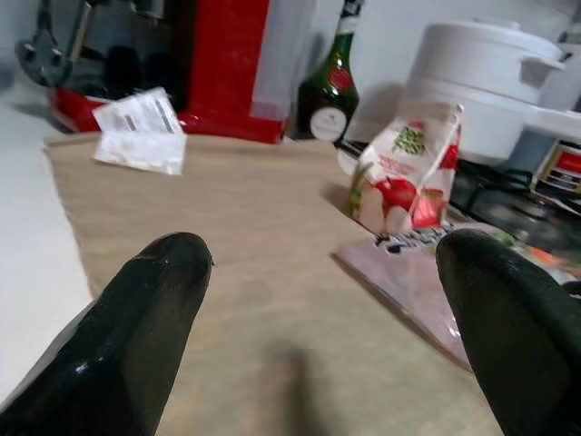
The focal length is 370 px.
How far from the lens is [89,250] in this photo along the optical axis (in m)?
0.20

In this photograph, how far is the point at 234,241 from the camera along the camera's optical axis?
9.50 inches

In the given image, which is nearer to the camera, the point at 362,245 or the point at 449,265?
the point at 449,265

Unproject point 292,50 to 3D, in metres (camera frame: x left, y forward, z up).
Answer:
(0.001, 0.401, 0.183)

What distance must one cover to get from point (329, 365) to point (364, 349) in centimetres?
2.3

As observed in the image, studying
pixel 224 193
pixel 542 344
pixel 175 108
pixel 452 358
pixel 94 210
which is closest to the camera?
pixel 542 344

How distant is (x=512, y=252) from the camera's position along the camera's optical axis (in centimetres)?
8.0

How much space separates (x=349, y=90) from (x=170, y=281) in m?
0.52

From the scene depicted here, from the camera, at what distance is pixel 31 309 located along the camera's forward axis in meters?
0.15

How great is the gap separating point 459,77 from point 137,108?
0.40m

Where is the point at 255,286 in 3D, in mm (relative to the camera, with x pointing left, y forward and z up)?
(21, 200, -37)

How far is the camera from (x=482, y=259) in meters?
0.08

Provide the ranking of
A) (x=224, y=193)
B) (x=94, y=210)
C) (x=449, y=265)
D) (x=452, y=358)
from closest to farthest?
(x=449, y=265) → (x=452, y=358) → (x=94, y=210) → (x=224, y=193)

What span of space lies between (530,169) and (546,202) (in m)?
0.27

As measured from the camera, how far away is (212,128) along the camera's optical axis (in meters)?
0.39

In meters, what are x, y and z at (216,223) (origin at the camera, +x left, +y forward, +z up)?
(0.053, 0.257, -0.004)

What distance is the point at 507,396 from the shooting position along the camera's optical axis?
0.07 m

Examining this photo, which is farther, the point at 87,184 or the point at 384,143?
the point at 384,143

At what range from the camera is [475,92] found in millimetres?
486

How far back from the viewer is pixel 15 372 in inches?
4.89

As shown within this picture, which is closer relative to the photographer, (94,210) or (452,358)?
(452,358)

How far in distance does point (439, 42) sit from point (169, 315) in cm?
55.2

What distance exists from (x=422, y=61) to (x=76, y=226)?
19.63 inches
